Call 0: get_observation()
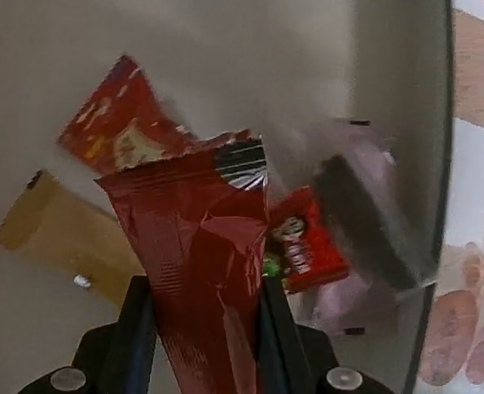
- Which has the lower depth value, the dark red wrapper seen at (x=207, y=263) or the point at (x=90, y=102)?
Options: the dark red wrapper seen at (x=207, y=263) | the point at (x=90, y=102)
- the dark red wrapper seen at (x=207, y=263)
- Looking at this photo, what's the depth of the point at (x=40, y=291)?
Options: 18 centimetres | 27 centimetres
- 18 centimetres
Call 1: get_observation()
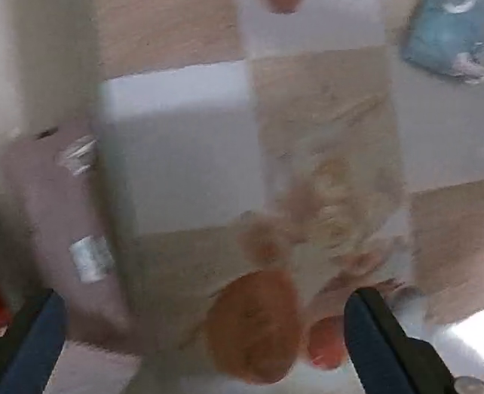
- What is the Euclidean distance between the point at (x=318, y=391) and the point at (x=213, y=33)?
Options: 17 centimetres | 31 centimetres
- 17 centimetres
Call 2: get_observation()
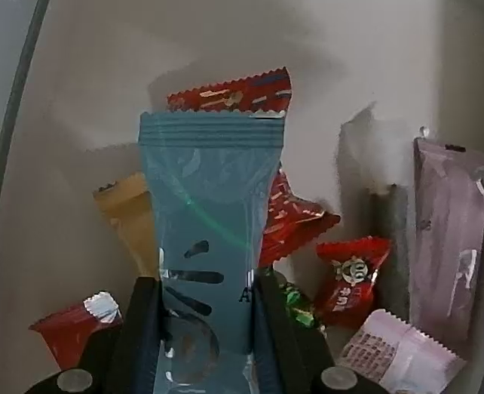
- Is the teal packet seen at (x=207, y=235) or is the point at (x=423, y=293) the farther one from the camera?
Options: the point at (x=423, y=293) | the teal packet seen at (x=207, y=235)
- the point at (x=423, y=293)
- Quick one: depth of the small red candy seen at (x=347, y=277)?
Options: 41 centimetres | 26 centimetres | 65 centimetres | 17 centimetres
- 17 centimetres
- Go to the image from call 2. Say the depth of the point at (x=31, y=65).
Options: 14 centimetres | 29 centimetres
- 14 centimetres
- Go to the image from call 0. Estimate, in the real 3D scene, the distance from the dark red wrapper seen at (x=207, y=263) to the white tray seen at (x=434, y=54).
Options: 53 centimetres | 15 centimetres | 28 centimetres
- 15 centimetres
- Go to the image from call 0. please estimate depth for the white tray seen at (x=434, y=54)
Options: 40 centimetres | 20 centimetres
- 20 centimetres
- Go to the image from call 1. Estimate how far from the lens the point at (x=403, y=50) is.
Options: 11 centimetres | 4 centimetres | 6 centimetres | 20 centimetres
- 20 centimetres
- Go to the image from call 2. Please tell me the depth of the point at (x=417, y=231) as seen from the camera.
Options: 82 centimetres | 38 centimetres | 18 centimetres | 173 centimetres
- 18 centimetres
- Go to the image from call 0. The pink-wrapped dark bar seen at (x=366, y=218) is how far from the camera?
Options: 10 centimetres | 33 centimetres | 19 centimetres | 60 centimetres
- 19 centimetres
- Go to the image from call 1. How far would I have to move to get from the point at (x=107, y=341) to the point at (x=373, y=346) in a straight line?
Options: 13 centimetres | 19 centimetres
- 13 centimetres
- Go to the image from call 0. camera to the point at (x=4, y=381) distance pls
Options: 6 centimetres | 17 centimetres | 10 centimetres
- 17 centimetres
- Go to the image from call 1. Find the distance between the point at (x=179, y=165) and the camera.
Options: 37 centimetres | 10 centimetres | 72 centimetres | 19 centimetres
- 19 centimetres
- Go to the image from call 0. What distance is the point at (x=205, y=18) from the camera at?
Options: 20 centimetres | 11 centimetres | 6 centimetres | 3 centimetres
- 20 centimetres
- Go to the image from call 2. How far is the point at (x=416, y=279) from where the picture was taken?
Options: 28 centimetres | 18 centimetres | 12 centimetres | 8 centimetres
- 18 centimetres
